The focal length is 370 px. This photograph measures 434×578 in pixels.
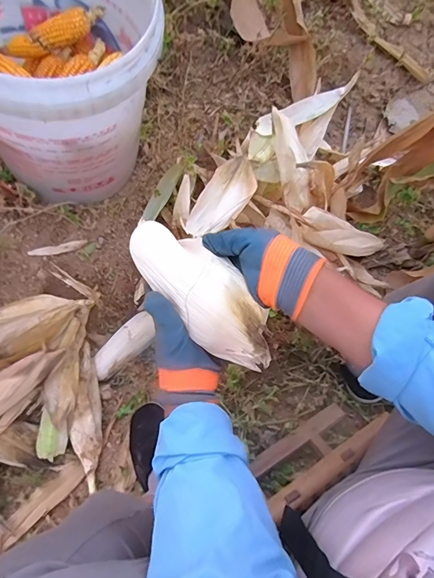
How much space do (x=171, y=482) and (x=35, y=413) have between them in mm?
494

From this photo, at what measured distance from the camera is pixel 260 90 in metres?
0.886

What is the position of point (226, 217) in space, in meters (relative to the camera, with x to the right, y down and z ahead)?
(0.016, -0.129, 0.664)

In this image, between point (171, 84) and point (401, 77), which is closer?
point (171, 84)

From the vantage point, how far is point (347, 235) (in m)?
0.734

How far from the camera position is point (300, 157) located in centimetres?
73.2

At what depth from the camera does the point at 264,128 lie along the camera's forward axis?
2.633 ft

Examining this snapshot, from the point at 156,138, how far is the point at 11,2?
326mm

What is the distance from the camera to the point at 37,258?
71.9 centimetres

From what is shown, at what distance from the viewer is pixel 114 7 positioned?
23.34 inches

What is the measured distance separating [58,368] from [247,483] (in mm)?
471

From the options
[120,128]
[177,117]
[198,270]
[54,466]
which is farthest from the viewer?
[177,117]

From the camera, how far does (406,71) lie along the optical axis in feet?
3.544

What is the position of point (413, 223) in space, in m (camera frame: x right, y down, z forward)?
(0.451, -0.151, 0.862)

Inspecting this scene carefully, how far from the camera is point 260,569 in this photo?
11.65 inches

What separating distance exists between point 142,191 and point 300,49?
0.460m

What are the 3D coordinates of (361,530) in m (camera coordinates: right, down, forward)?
(0.122, 0.203, 0.319)

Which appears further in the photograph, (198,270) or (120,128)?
(120,128)

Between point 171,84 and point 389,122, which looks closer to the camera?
point 171,84

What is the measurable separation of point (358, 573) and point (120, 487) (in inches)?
18.77

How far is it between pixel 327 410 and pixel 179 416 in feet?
1.305

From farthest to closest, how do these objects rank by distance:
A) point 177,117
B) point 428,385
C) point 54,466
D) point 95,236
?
point 177,117, point 95,236, point 54,466, point 428,385

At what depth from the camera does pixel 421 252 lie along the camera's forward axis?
0.757 m
